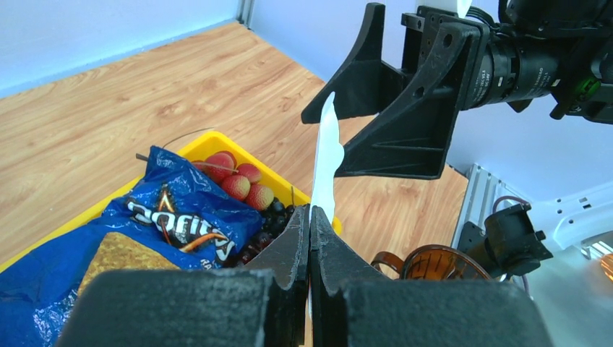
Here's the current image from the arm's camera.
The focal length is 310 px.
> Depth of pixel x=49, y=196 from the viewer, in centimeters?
~39 cm
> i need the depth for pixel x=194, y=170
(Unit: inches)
~15 in
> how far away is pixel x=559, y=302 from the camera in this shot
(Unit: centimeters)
~58 cm
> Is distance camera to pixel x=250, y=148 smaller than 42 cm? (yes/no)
no
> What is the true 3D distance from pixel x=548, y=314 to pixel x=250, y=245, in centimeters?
~55 cm
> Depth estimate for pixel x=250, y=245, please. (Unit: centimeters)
~41 cm
